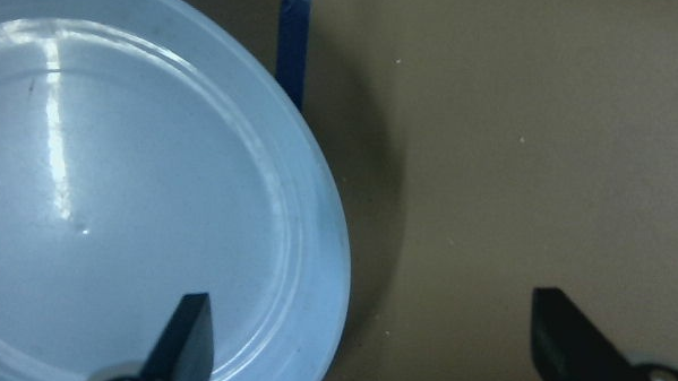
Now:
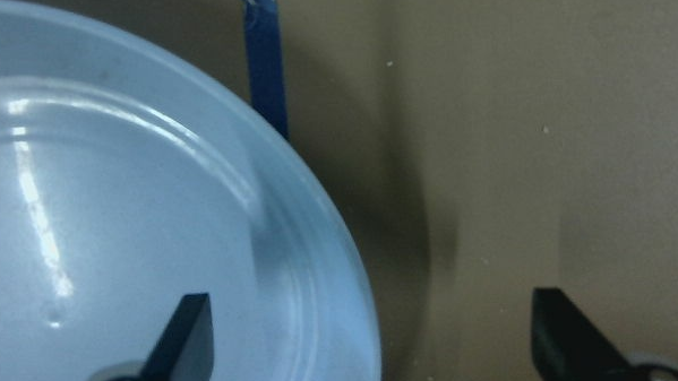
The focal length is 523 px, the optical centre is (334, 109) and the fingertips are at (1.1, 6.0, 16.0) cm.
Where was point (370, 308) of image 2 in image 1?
[346, 265]
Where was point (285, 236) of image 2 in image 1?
[285, 192]
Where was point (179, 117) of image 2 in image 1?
[213, 76]
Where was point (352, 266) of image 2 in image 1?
[338, 226]
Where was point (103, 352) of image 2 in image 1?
[116, 261]
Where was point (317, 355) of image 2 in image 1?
[295, 296]
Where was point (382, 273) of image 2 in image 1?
[361, 236]
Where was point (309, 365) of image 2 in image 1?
[287, 303]
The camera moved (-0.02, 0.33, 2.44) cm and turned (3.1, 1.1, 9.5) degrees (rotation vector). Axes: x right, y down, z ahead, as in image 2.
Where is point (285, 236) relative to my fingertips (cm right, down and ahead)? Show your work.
Match in image 1: (285, 192)
Lens distortion: small
Corrected for the turn = (285, 192) rotated by (-3.1, -1.1, -9.5) degrees = (291, 229)
Shift in y = 229 − 236 = -7 px, too small to triangulate
Depth ≈ 15.1 cm
Right of the camera = (x − centre x) × depth ÷ focal length = (285 − 334) × 15.1 ÷ 523 = -1.4 cm
Down from the camera = (y − centre y) × depth ÷ focal length = (236 − 109) × 15.1 ÷ 523 = 3.7 cm
Offset = (right, down, depth) − fingertips = (-1.4, 3.7, 15.1) − (1.1, 6.0, 16.0) = (-2.5, -2.3, -0.9) cm
Would the fingertips close on that exact spot? no
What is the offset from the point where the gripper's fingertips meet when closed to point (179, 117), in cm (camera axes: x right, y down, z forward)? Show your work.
Match in image 1: (213, 76)
Lens distortion: small
Corrected for the turn = (213, 76) rotated by (-3.1, -1.1, -9.5) degrees = (201, 125)
Shift in x = 201 − 179 = 22 px
Pixels from centre = 201 − 334 = -133 px
Depth = (focal length × move right − pixels from centre × move ahead) ÷ shift = (523 × (-0.02) − (-133) × 2.44) ÷ 22 = (-10.46 − (-324.52)) ÷ 22 = 314.06 ÷ 22 = 14.3 cm
Right of the camera = (x − centre x) × depth ÷ focal length = (179 − 334) × 14.3 ÷ 523 = -4.2 cm
Down from the camera = (y − centre y) × depth ÷ focal length = (117 − 109) × 14.3 ÷ 523 = 0.2 cm
Offset = (right, down, depth) − fingertips = (-4.2, 0.2, 14.3) − (1.1, 6.0, 16.0) = (-5.3, -5.8, -1.7) cm
Would the fingertips close on that exact spot? no
